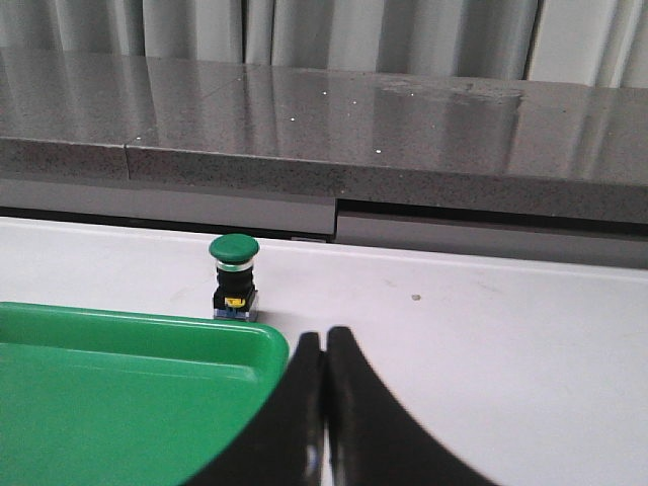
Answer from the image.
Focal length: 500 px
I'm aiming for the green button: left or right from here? left
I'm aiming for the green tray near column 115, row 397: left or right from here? left
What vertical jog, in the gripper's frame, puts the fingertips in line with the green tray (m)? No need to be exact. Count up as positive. -0.15
